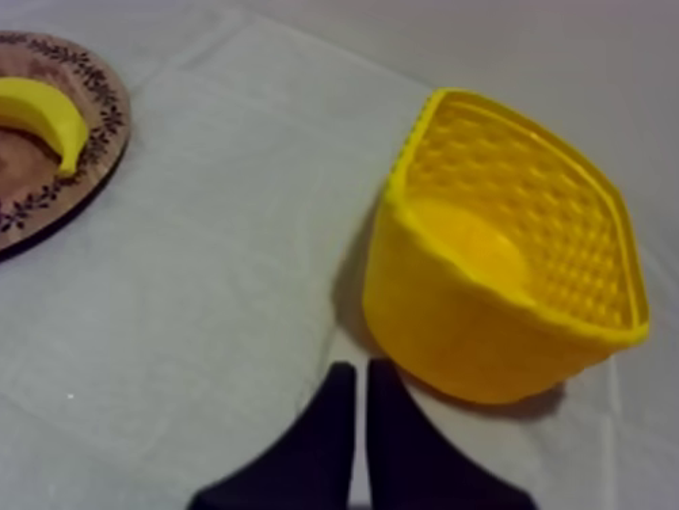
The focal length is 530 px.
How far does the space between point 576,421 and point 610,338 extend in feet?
0.39

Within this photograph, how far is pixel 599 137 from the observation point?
23.51 inches

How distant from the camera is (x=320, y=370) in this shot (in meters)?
0.30

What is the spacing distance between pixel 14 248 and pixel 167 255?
10.2 cm

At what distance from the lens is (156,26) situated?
1.679 feet

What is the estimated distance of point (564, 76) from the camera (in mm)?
566

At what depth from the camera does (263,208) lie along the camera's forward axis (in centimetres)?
38.0

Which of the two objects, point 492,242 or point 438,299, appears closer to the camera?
point 438,299

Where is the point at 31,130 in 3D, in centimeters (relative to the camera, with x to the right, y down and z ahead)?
(-22.9, -9.1, 33.4)

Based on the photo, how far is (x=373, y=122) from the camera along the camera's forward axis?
50.9cm

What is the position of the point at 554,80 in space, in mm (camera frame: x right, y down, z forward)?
(256, -211, 572)

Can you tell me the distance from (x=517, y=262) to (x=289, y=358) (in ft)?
0.73

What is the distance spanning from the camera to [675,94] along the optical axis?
536mm

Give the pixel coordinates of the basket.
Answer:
[510, 271]

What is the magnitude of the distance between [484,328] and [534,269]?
0.18 metres

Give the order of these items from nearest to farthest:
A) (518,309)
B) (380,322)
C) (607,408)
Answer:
(518,309)
(380,322)
(607,408)

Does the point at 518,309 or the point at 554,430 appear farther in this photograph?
the point at 554,430

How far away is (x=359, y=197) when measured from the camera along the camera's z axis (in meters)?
0.42
